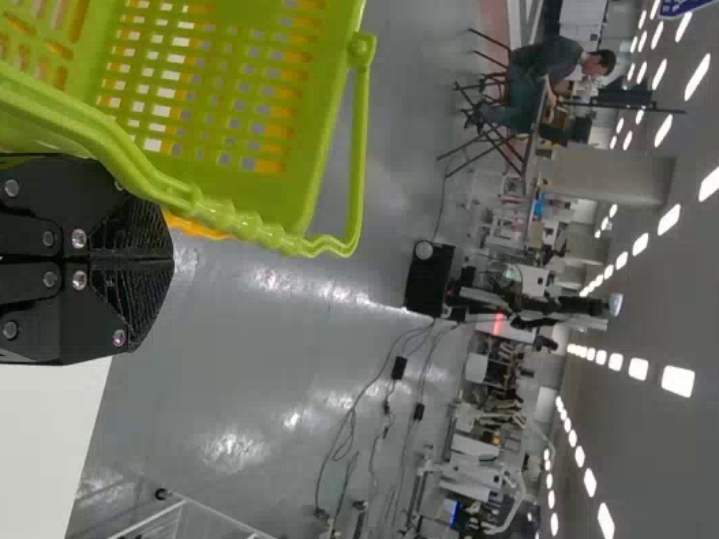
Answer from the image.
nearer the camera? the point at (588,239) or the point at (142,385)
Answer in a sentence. Between the point at (588,239) and the point at (142,385), the one that comes first in depth is the point at (142,385).
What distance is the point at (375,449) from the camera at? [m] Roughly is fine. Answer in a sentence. The depth at the point at (375,449) is 4.6m.
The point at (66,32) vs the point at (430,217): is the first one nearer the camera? Yes
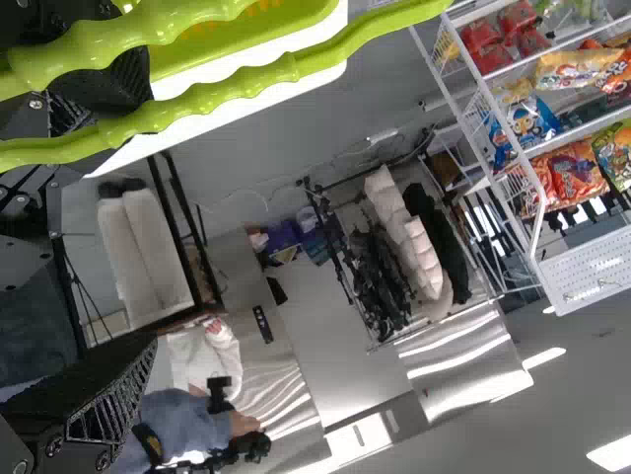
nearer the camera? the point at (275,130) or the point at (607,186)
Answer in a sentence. Between the point at (275,130) and the point at (607,186), the one that comes first in depth is the point at (607,186).
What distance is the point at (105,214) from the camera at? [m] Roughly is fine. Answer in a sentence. The depth at the point at (105,214) is 2.1m.
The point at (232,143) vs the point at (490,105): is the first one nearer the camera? No
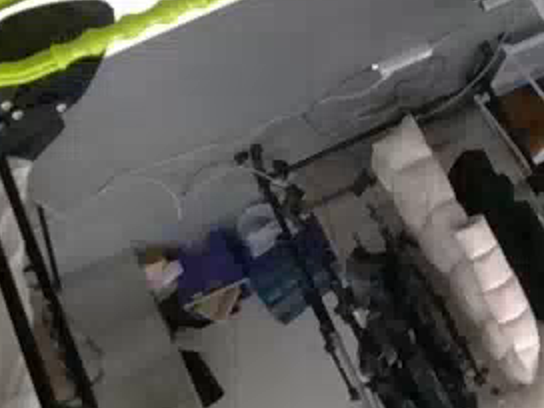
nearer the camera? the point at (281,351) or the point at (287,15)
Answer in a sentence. Between the point at (281,351) and the point at (287,15), the one that comes first in depth is the point at (287,15).
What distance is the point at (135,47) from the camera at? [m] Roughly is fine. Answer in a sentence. The depth at the point at (135,47) is 2.4m.
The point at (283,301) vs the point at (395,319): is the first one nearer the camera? No
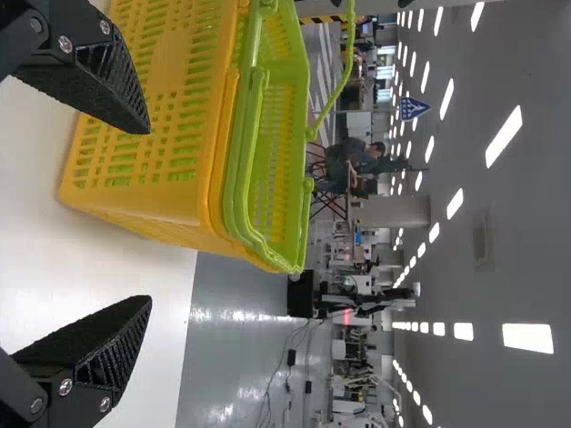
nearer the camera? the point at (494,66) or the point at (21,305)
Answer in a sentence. Between the point at (494,66) and the point at (21,305), the one that comes first in depth is the point at (21,305).
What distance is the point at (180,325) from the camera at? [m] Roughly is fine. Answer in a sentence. The depth at the point at (180,325) is 0.6m.
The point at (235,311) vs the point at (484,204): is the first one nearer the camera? Yes
